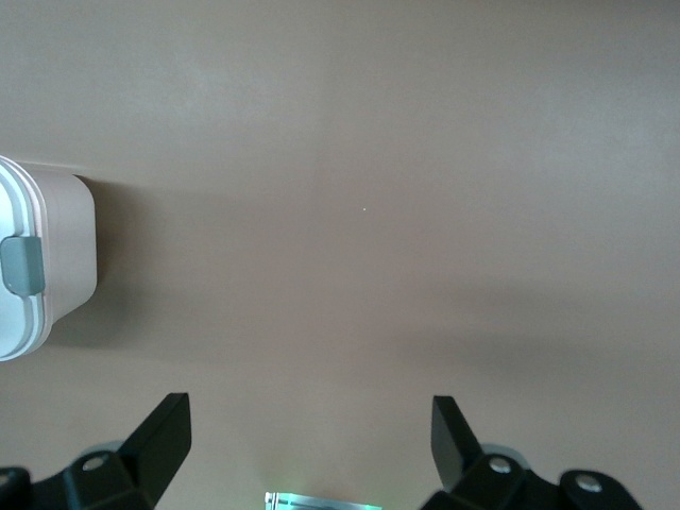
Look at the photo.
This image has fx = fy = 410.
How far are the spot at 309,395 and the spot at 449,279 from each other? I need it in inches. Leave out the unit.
10.9

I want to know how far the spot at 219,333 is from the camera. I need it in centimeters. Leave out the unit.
61.8

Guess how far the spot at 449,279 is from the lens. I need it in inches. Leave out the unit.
23.1

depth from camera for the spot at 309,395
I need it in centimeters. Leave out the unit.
63.5

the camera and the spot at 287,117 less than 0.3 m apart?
no

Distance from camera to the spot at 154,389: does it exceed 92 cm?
no

